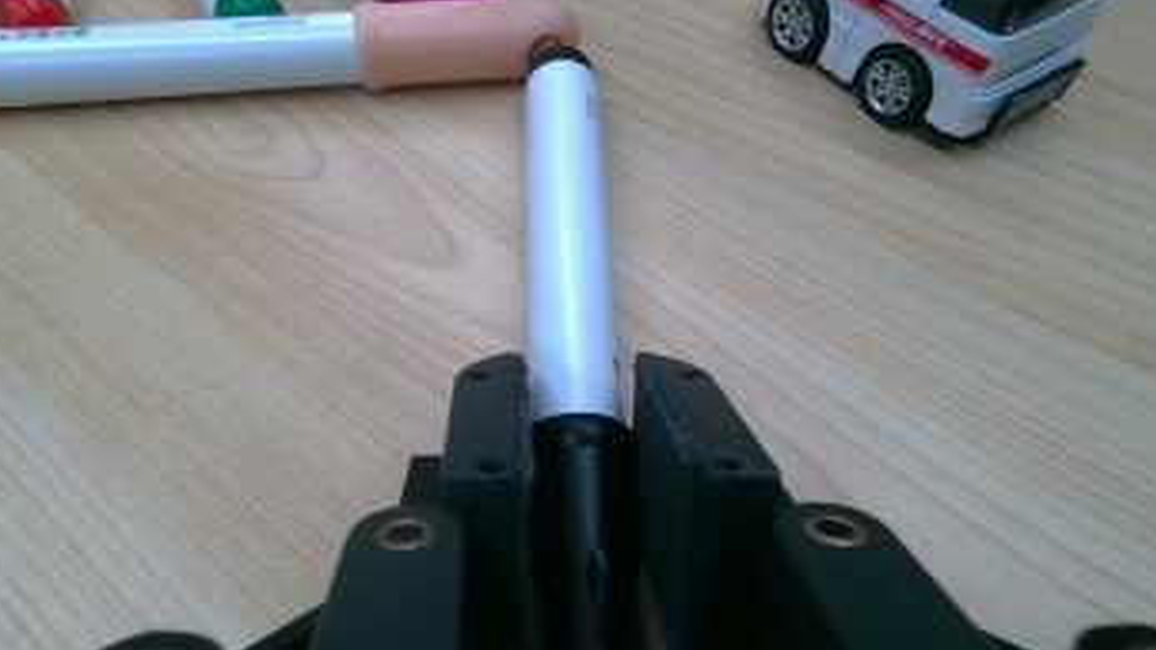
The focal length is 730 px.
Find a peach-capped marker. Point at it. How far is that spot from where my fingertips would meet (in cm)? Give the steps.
Where the fingertips would meet: at (576, 406), depth: about 11.2 cm
Peach-capped marker: at (384, 45), depth: about 14.8 cm
Forward = object depth - fingertip depth = 14.8 - 11.2 = 3.6 cm
Right of the fingertips: about -3.6 cm
Down from the fingertips: about -7.2 cm
Straight-line distance = sqrt(forward^2 + right^2 + down^2) = sqrt(3.6^2 + (-3.6)^2 + (-7.2)^2) = 8.8 cm
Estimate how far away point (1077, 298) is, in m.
0.131
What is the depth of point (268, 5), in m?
0.160
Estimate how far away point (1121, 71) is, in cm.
16.5
